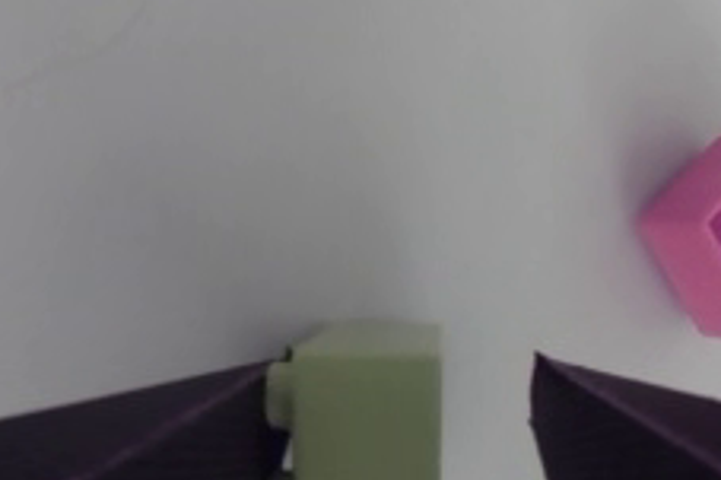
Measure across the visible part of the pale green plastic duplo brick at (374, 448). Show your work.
Actual span ~ 1.9 cm
Edge pixels: (293, 448), (439, 448)
Span in the image = 439 - 293 = 146 px
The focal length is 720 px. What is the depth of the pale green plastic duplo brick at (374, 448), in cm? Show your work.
Depth = focal length * actual span / span in the image = 720 * 1.9 / 146 = 9.4 cm
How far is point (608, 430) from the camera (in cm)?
7.7
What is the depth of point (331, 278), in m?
0.120
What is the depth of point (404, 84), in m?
0.127
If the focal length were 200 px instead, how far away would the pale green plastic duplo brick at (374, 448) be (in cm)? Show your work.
Depth = focal length * actual span / span in the image = 200 * 1.9 / 146 = 2.6 cm
